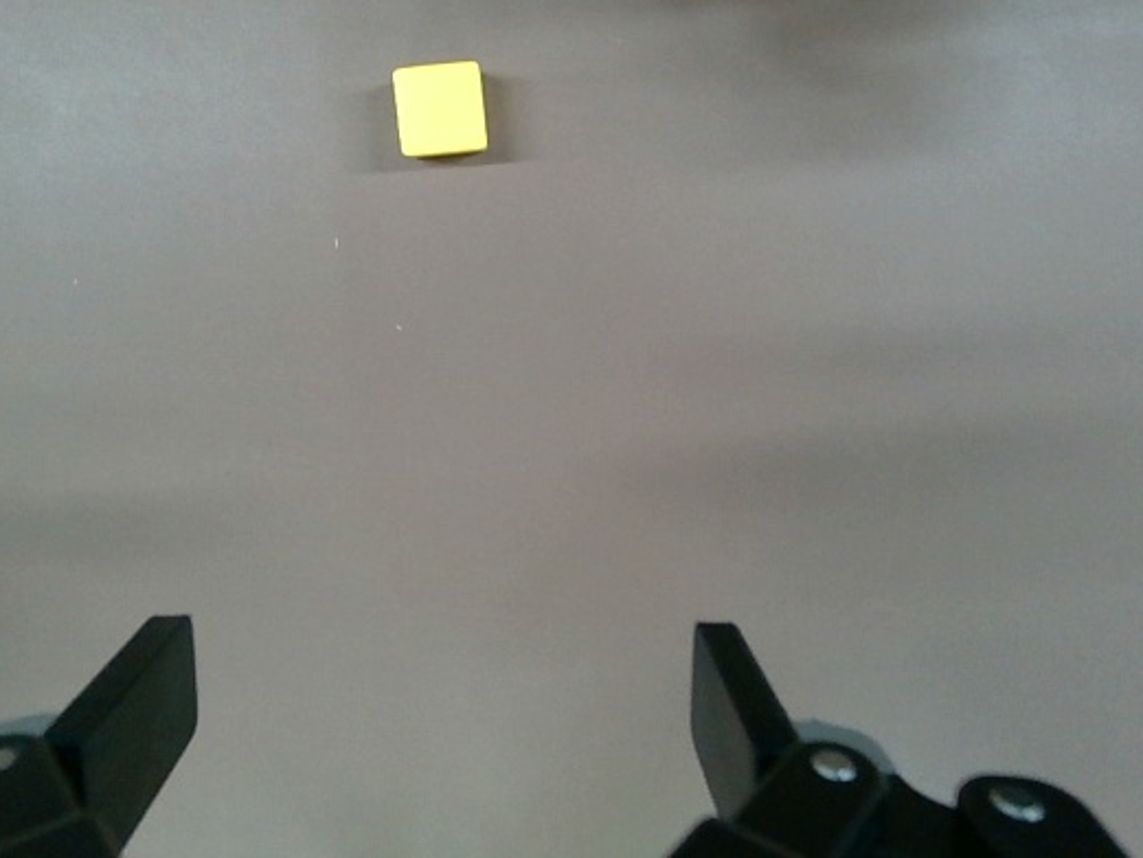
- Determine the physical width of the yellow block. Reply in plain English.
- About 0.049 m, judging by the image.
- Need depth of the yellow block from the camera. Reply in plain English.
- It's 0.488 m away.
